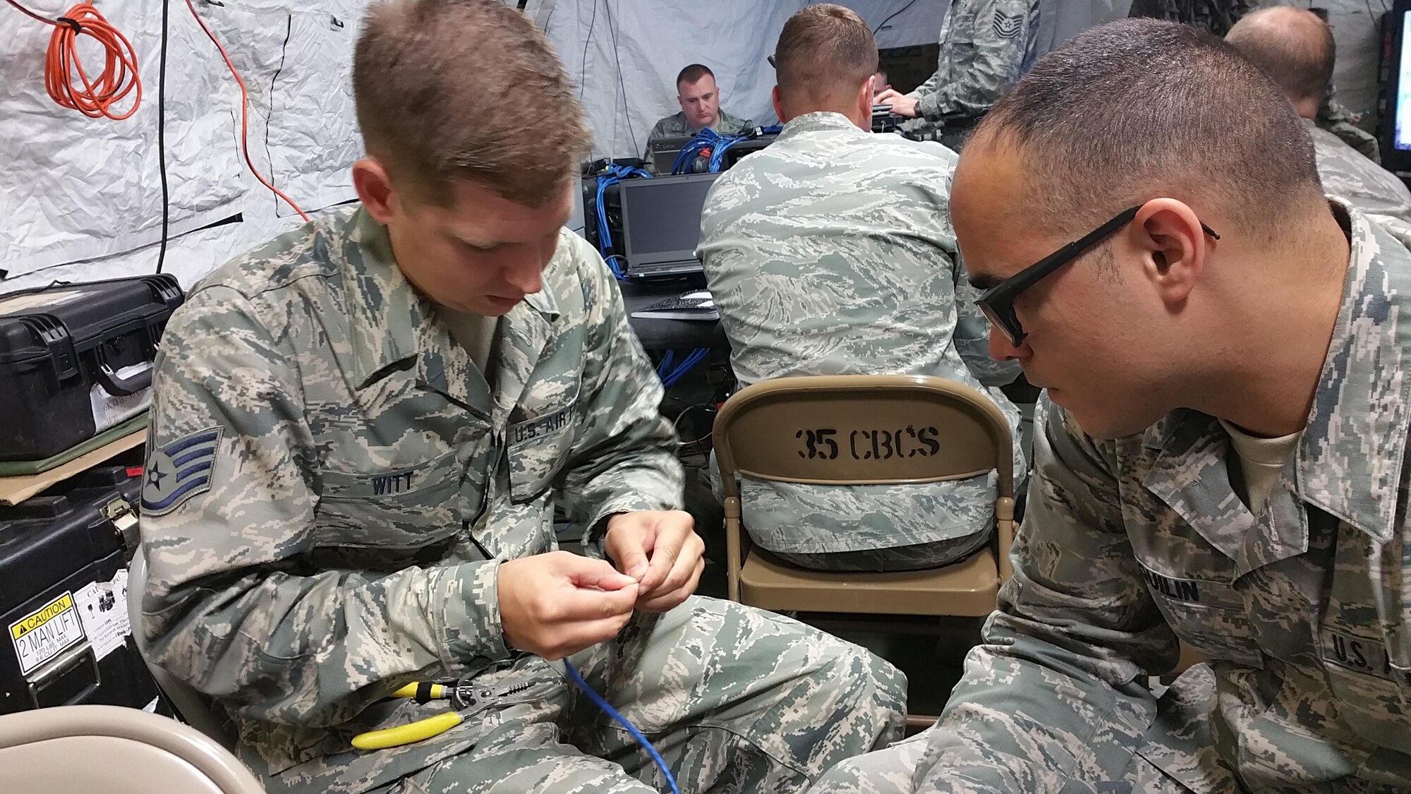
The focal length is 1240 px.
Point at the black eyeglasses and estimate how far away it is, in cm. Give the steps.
Position in the image: (1043, 267)
Opposite edges: (986, 315), (1203, 225)
Size in the image = sqrt((1203 - 986)^2 + (315 - 225)^2) = 235 px
True size: about 16.1 cm
Distance from the camera = focal length * true size / size in the image = 1240 * 16.1 / 235 = 85.0 cm
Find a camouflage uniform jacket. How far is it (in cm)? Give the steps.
Position in the image: (370, 482)
Opposite edges: (192, 685), (585, 245)
Size in the image = sqrt((585 - 192)^2 + (685 - 245)^2) = 590 px
True size: about 49.4 cm
Distance from the camera = focal length * true size / size in the image = 1240 * 49.4 / 590 = 103.8 cm
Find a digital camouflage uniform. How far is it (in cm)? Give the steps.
Position in the image: (851, 308)
Opposite edges: (813, 113), (897, 567)
Size in the image = sqrt((897 - 813)^2 + (567 - 113)^2) = 462 px
True size: about 59.1 cm
Distance from the camera = focal length * true size / size in the image = 1240 * 59.1 / 462 = 158.6 cm
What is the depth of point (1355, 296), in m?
0.820
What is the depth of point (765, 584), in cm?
154.5
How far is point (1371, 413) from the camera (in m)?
0.817
